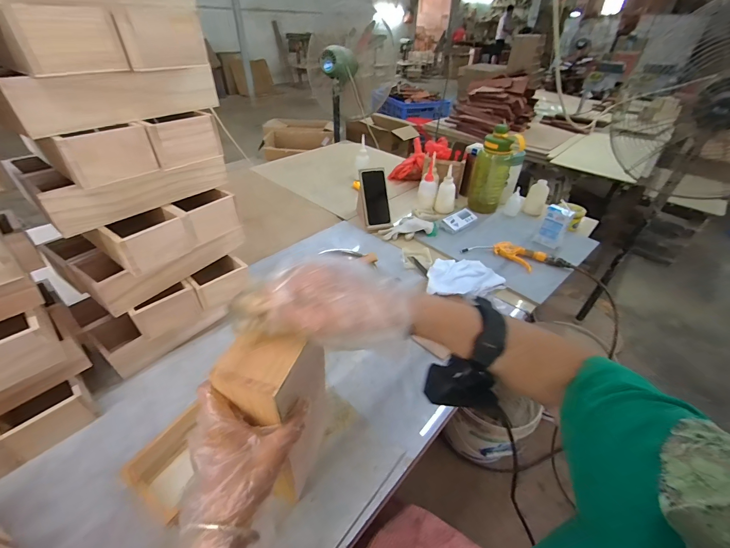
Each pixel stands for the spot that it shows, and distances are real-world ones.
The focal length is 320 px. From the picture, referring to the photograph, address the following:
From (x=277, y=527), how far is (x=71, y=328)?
47.9 cm

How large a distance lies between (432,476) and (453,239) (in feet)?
2.650

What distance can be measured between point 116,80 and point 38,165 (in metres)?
0.263

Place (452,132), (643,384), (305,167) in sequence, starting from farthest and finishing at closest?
1. (452,132)
2. (305,167)
3. (643,384)

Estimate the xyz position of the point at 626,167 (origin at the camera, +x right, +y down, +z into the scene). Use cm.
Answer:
(102.9, -41.8, 125.6)

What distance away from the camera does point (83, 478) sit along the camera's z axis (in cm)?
45.1

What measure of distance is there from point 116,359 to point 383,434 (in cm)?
47.4

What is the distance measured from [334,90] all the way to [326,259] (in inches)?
59.67

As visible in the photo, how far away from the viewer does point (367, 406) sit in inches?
20.97

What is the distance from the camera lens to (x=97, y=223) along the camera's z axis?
48.2 cm

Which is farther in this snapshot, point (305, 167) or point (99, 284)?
point (305, 167)

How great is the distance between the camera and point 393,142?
264.1cm

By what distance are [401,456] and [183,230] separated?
0.501 m

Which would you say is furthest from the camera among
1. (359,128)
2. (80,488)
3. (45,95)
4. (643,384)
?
(359,128)

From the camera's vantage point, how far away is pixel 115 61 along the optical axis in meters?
0.417

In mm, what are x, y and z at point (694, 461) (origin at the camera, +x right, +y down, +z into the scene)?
(201, 114, 195)

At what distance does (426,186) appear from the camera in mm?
1098

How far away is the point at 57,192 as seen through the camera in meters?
0.439

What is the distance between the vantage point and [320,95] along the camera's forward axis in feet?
6.830

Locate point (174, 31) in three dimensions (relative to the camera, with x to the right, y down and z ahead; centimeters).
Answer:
(-26.0, -33.2, 43.7)

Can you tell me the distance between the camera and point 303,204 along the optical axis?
1.119 meters

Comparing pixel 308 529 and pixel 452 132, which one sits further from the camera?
pixel 452 132

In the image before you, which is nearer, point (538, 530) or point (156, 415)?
point (156, 415)
